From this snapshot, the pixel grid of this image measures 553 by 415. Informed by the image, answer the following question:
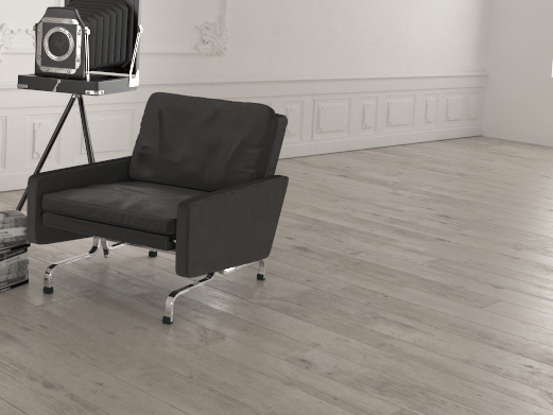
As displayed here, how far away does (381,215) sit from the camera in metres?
6.93

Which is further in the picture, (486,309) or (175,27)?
(175,27)

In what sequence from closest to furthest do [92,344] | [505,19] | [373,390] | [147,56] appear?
[373,390] → [92,344] → [147,56] → [505,19]

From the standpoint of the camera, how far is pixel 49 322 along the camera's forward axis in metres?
4.40

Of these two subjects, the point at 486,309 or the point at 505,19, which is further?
the point at 505,19

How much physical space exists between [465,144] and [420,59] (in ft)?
3.73

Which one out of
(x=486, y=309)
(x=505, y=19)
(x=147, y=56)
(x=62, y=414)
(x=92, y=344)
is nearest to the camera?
(x=62, y=414)

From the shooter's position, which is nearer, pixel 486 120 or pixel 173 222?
pixel 173 222

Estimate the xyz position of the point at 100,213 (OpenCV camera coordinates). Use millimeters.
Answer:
(-828, 26, 4479)

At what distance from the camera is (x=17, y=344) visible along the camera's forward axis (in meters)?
4.12

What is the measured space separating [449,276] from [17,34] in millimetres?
3611

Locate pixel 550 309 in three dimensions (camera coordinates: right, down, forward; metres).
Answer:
(1.43, 0.52, 4.97)

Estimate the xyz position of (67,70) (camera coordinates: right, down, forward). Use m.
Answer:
(-1.16, -0.76, 5.20)

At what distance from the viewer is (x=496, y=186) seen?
27.4ft

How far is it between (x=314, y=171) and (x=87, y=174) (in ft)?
12.6

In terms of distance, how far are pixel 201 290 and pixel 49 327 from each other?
0.90 meters

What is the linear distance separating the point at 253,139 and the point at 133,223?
0.88m

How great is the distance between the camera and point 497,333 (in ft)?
15.0

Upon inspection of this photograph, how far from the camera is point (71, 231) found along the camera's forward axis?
495 centimetres

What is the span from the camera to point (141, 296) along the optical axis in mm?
4820

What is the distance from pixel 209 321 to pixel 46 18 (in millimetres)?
1970

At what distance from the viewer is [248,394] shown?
3739 mm

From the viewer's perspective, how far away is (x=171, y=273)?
5242 mm
